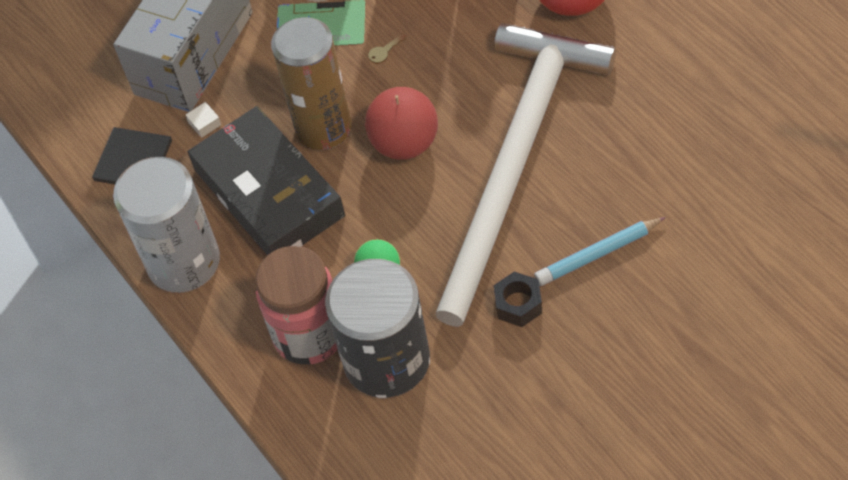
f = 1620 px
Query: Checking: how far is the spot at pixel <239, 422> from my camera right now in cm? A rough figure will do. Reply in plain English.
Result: 137 centimetres from the camera.
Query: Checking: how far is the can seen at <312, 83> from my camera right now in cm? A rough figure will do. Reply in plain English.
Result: 141 centimetres from the camera.
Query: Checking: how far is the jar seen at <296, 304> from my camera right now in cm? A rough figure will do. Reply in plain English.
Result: 129 centimetres from the camera.
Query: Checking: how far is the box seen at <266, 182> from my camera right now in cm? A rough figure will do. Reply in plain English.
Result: 144 centimetres from the camera.
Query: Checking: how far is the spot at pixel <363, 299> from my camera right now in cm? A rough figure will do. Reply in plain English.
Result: 128 centimetres from the camera.
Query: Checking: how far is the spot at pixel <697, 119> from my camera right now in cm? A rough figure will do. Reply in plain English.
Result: 147 centimetres from the camera.
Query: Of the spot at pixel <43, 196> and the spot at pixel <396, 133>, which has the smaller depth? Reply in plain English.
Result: Going with the spot at pixel <396, 133>.
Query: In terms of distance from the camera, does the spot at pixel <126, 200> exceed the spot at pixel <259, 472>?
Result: No
